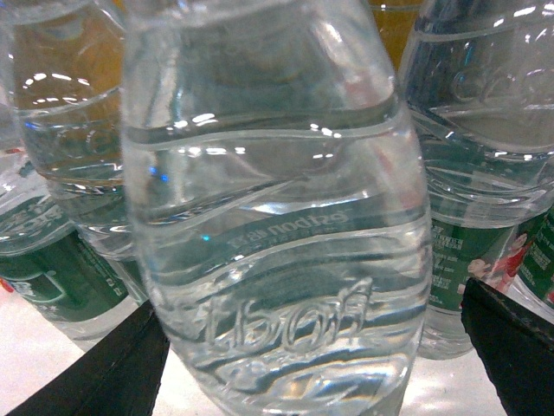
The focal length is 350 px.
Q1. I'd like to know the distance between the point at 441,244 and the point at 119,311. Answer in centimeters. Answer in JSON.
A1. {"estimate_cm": 17.1}

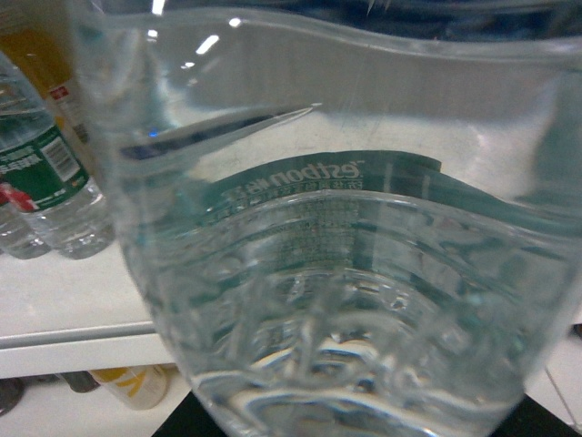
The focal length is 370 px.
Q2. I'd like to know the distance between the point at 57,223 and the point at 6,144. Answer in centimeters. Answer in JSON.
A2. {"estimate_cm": 7.6}

